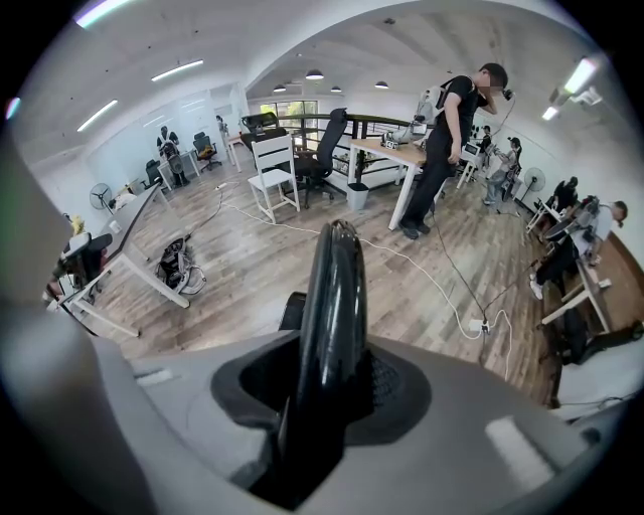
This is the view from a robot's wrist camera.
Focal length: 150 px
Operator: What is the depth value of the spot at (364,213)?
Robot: approx. 1.76 meters
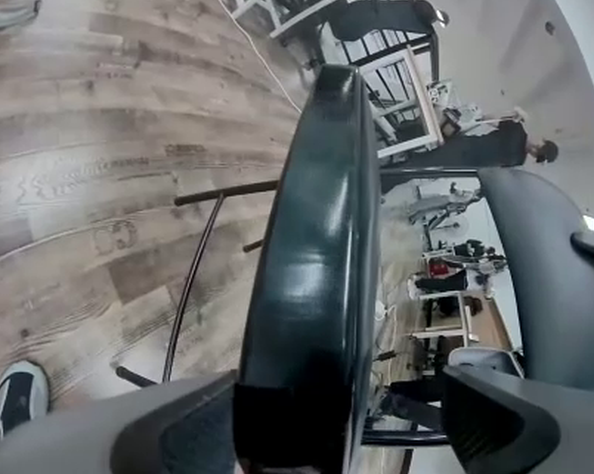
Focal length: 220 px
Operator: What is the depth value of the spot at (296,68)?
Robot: approx. 1.41 meters
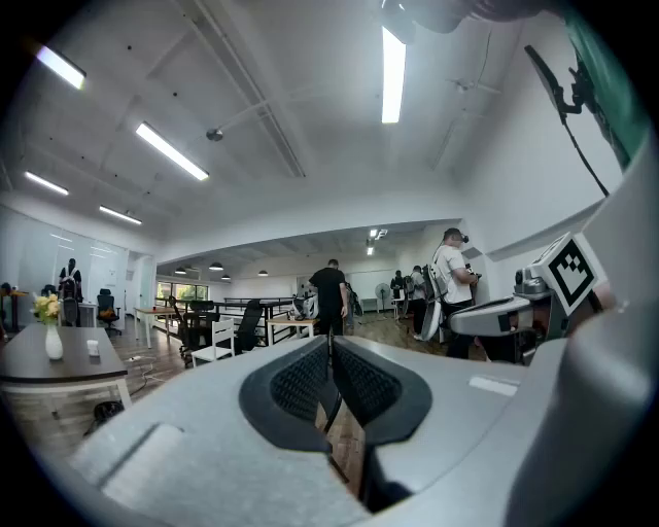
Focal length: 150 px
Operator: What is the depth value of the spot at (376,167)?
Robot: approx. 2.66 meters
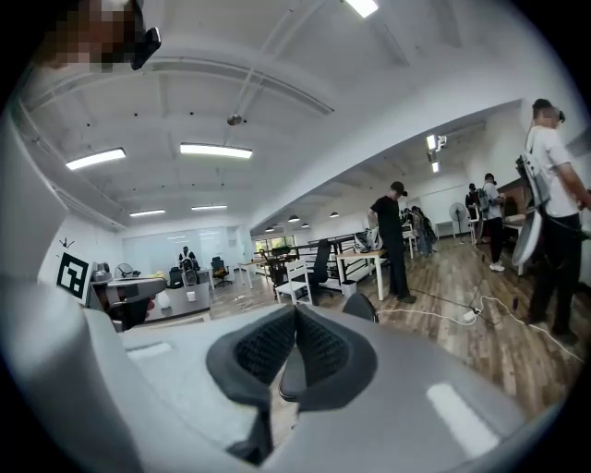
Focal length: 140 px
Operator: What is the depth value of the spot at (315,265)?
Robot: approx. 2.80 meters
